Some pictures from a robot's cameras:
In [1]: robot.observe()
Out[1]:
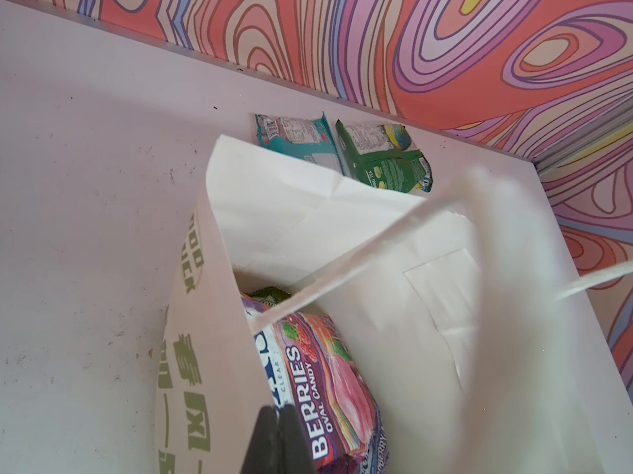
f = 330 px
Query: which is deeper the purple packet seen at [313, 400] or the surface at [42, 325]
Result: the surface at [42, 325]
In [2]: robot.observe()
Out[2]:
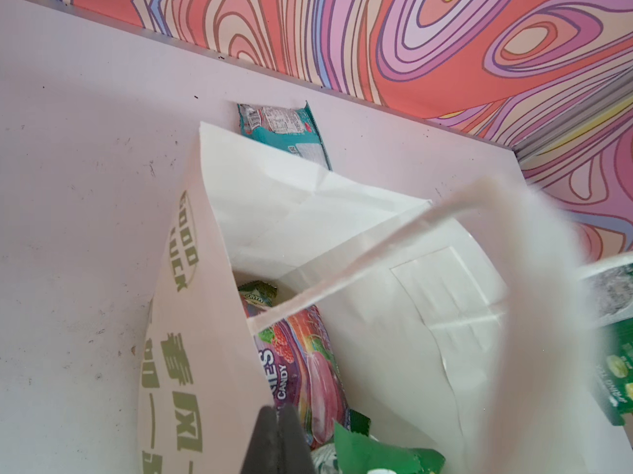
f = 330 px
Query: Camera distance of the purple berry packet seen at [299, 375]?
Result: ~0.224 m
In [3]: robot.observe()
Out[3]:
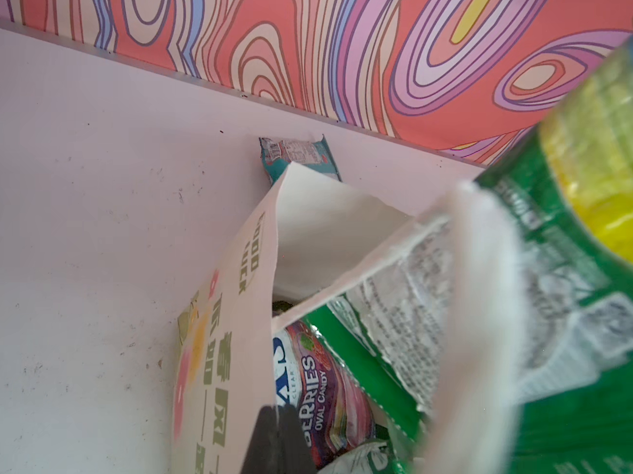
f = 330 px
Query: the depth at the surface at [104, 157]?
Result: ~0.385 m
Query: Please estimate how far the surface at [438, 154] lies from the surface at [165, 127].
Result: ~0.584 m
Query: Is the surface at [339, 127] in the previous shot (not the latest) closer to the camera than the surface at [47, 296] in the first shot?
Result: no
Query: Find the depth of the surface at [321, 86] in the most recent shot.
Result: ~0.608 m
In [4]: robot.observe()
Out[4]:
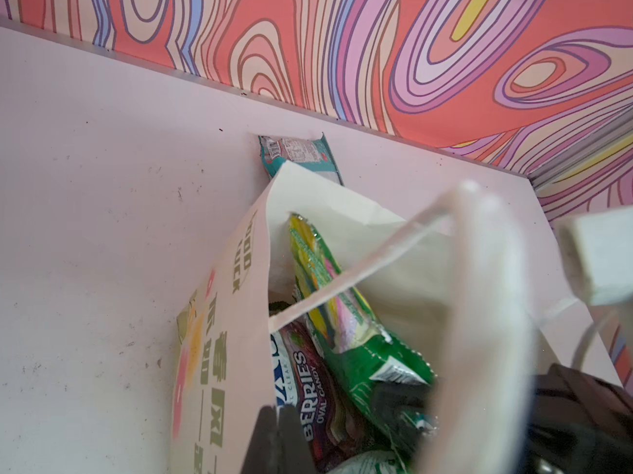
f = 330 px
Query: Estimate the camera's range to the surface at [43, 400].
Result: ~0.259 m
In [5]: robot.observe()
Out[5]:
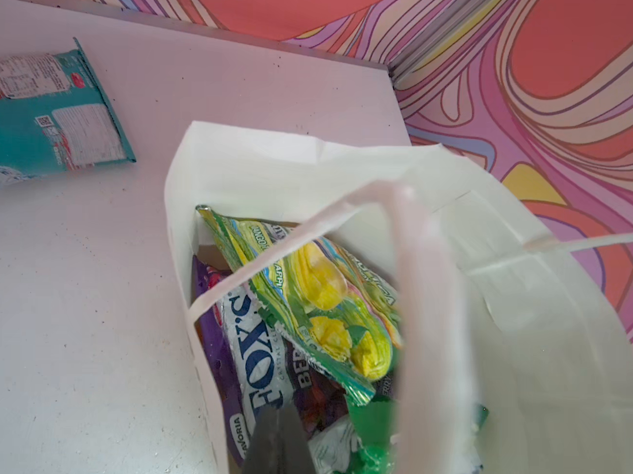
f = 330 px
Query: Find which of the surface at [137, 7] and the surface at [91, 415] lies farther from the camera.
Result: the surface at [137, 7]
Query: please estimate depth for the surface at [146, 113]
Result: ~0.382 m
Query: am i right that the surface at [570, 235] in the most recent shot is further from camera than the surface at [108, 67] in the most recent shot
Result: yes
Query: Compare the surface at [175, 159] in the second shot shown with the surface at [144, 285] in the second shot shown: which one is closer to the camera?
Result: the surface at [144, 285] in the second shot shown
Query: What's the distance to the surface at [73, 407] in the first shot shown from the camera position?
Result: ~0.258 m
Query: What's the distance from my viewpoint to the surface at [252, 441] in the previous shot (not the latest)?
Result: ~0.076 m
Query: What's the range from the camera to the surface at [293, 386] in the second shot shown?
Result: ~0.217 m
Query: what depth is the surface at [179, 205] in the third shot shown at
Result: ~0.407 m
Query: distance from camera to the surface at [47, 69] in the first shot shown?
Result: ~0.364 m
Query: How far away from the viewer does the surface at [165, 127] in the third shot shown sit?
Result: ~0.449 m
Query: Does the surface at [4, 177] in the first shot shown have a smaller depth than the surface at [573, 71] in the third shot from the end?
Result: yes
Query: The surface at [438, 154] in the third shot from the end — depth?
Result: ~0.776 m
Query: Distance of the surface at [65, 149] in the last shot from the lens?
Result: ~0.286 m
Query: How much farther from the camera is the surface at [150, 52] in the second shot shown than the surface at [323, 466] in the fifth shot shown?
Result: 0.312 m
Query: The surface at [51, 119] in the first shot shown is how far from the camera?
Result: ~0.343 m
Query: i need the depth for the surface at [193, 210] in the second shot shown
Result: ~0.123 m
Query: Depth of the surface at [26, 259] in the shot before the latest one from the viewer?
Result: ~0.296 m
